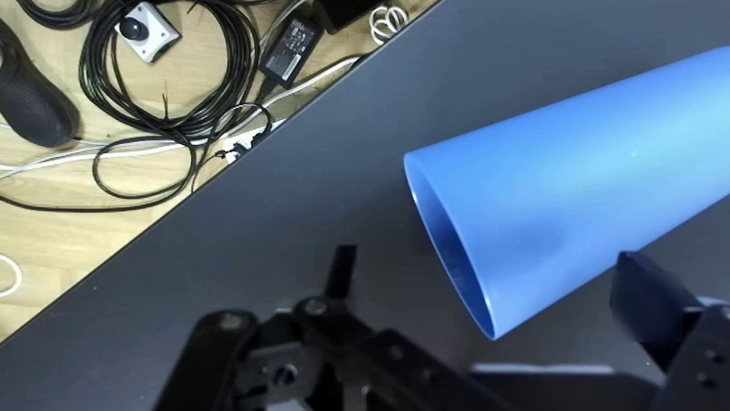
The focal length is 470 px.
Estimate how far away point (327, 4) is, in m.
0.908
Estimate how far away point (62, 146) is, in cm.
96.5
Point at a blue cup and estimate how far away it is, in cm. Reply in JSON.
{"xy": [550, 190], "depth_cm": 17.7}
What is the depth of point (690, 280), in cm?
26.6
